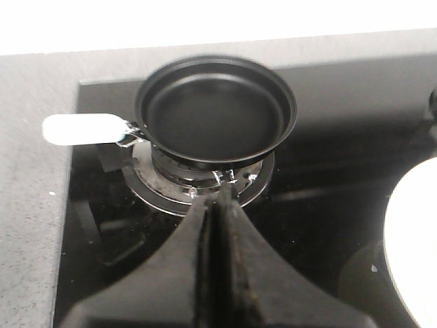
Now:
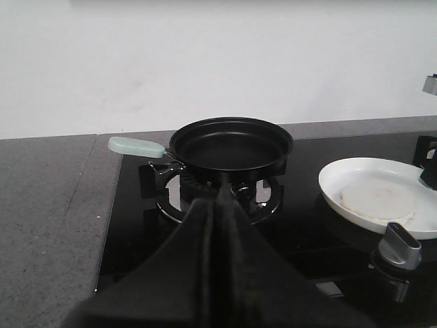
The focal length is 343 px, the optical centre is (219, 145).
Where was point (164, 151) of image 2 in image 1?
[127, 130]
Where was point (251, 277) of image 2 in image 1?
on the gripper
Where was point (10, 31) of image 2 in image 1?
out of view
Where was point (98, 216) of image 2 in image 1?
[51, 193]
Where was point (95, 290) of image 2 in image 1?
[53, 312]
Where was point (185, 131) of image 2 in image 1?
[156, 78]
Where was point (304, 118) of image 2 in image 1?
[303, 29]
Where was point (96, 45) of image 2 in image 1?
out of view
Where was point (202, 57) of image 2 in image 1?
out of view
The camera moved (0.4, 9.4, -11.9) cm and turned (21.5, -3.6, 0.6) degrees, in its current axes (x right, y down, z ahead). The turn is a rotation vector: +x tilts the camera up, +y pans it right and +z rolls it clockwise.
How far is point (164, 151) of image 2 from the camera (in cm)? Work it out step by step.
Match in image 1: (127, 130)
Lens distortion: small
Corrected for the turn = (127, 130) rotated by (-21.5, 3.6, -0.6) degrees = (146, 263)
Shift in y = 263 − 151 = 112 px
Pixels from centre = 263 − 145 = 118 px
Depth = (focal length × move down − pixels from centre × move ahead) / shift = (343 × 9.4 − 118 × (-11.9)) / 112 = (3224.2 − (-1404.2)) / 112 = 4628.4 / 112 = 41.3 cm
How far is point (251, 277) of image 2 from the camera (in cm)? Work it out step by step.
Match in image 1: it moves with the camera, so can't triangulate
Estimated depth ≈ 6.9 cm
